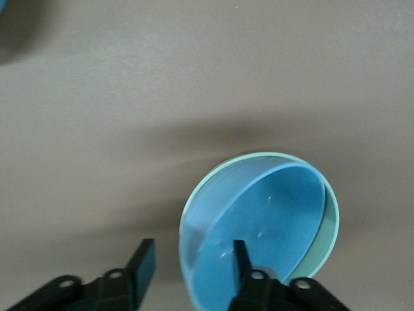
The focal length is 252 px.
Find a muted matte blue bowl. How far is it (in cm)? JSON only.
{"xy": [261, 236], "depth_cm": 25.9}
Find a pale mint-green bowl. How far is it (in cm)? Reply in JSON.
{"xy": [332, 217], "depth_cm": 22.6}
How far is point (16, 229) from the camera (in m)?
0.25
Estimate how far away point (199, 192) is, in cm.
21.3
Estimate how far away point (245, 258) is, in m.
0.13
